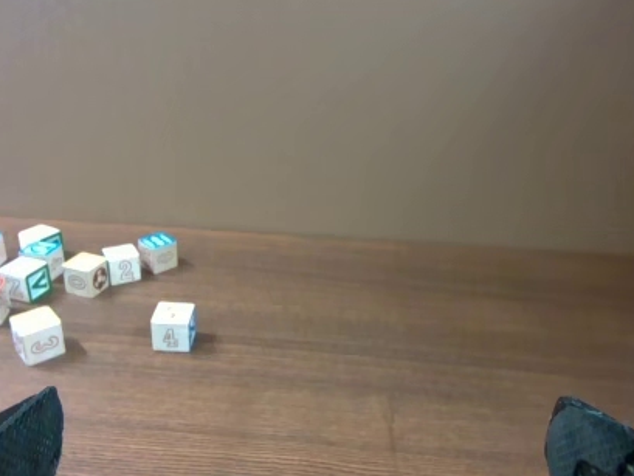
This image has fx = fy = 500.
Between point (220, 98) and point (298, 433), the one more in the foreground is point (298, 433).
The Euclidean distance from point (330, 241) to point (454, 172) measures 17 cm.
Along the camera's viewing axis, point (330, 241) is 63 cm out.
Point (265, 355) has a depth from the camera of 41 cm.
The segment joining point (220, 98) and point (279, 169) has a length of 11 cm.
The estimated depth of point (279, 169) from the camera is 61 cm.
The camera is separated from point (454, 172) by 61 cm.
